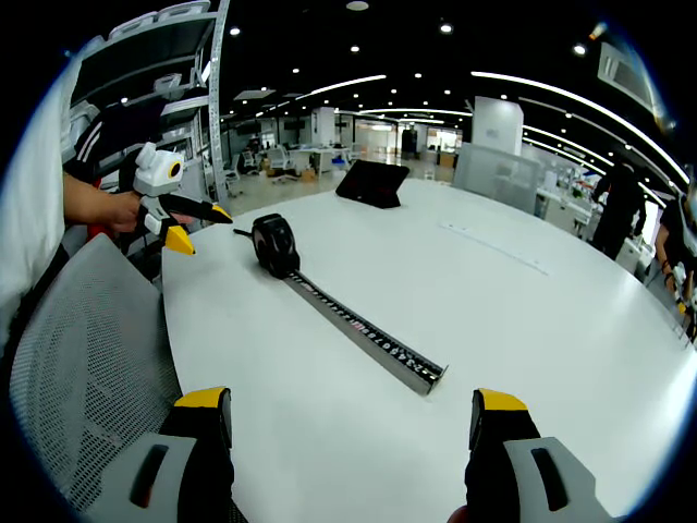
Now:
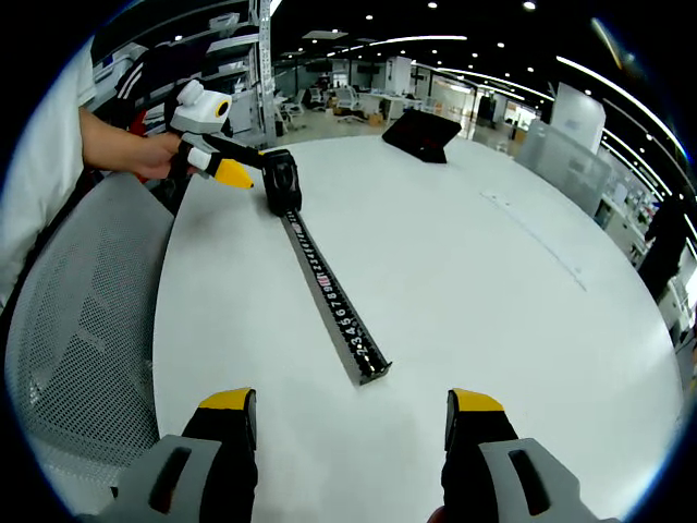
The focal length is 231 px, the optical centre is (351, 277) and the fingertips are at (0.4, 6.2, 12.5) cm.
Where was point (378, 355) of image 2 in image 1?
[433, 366]
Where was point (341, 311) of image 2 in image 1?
[386, 344]
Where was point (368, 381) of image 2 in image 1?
[433, 388]
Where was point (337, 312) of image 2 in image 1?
[383, 346]
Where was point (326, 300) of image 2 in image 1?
[370, 340]
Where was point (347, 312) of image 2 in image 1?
[392, 344]
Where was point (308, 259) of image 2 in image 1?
[334, 311]
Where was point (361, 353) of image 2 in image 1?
[419, 370]
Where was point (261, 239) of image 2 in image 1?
[271, 300]
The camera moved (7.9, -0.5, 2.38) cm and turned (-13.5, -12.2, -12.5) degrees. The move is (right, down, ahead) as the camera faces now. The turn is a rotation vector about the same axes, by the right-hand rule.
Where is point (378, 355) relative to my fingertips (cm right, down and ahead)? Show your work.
Same point in image 1: (433, 366)
Lens distortion: small
Without the rotation = (433, 366) rotated by (13.5, 12.2, 12.5) degrees = (468, 334)
Disparity in x = 468 - 378 = 90 px
Pixels from centre = 468 - 351 = 117 px
Depth = (focal length * move right - pixels from centre * move ahead) / disparity = (231 * 7.9 - 117 * 2.38) / 90 = (1824.9 - 278.46) / 90 = 1546.44 / 90 = 17.2 cm
Right of the camera ≈ 2.1 cm
Down from the camera ≈ 6.0 cm
Offset = (right, down, depth) - fingertips = (2.1, 6.0, 17.2) - (0.4, 6.2, 12.5) = (1.7, -0.2, 4.7) cm
Would the fingertips close on that exact spot? no
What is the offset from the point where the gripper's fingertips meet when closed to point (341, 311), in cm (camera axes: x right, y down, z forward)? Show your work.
Same point in image 1: (386, 344)
Lens distortion: small
Without the rotation = (386, 344) rotated by (13.5, 12.2, 12.5) degrees = (426, 301)
Disparity in x = 426 - 341 = 85 px
Pixels from centre = 426 - 351 = 75 px
Depth = (focal length * move right - pixels from centre * move ahead) / disparity = (231 * 7.9 - 75 * 2.38) / 85 = (1824.9 - 178.5) / 85 = 1646.4 / 85 = 19.4 cm
Right of the camera = (x - centre x) * depth / focal length = (341 - 351) * 19.4 / 231 = -0.8 cm
Down from the camera = (y - centre y) * depth / focal length = (311 - 277) * 19.4 / 231 = 2.9 cm
Offset = (right, down, depth) - fingertips = (-0.8, 2.9, 19.4) - (0.4, 6.2, 12.5) = (-1.2, -3.3, 6.9) cm
Would the fingertips close on that exact spot? no
